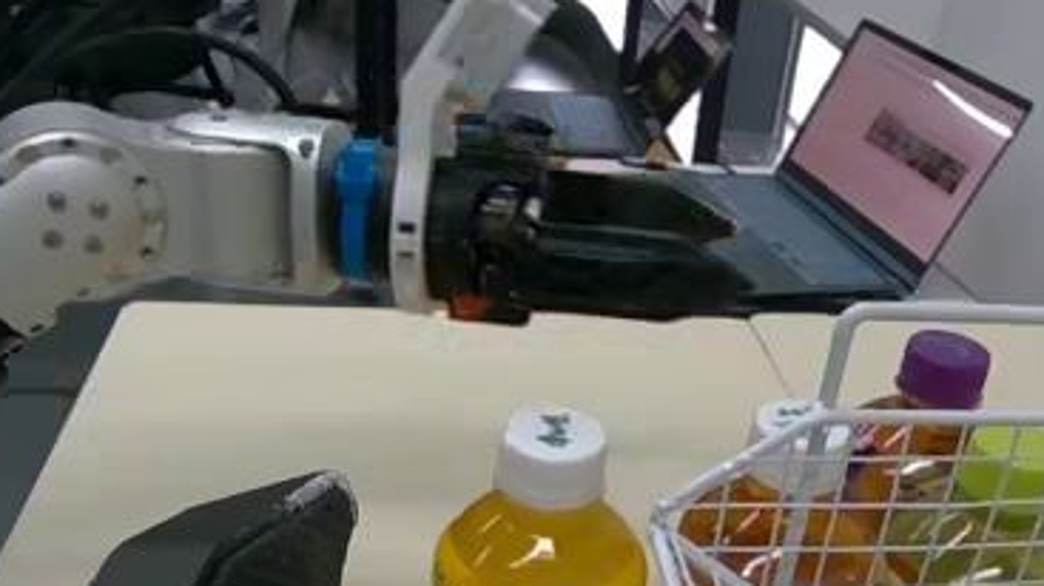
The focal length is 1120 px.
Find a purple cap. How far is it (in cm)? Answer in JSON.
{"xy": [945, 368], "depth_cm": 35.7}
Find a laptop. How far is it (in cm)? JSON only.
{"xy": [903, 140], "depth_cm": 114.4}
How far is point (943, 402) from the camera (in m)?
0.36
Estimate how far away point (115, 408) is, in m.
0.56
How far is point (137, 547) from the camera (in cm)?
7.6
